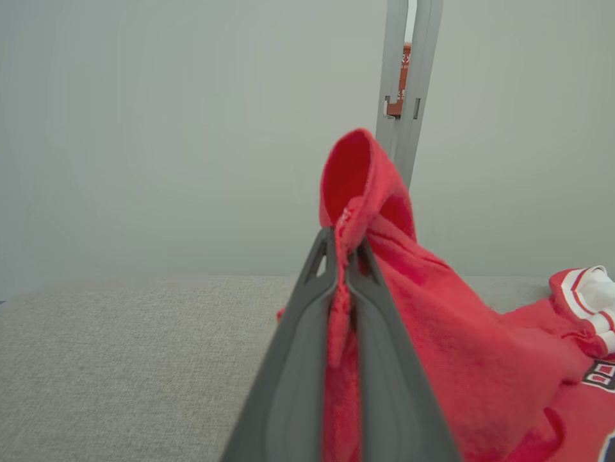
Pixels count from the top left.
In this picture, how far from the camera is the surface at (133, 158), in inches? The camera is 22.3 in from the surface at (133, 158).
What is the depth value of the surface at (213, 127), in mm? I'd estimate 535 mm.
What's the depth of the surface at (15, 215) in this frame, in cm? Maybe 63.3 cm.
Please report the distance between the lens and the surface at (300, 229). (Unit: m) The surface at (300, 229) sits about 0.640 m away.
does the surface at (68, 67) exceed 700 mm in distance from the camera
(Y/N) N
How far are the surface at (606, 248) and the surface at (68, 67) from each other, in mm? It comes to 1122 mm.
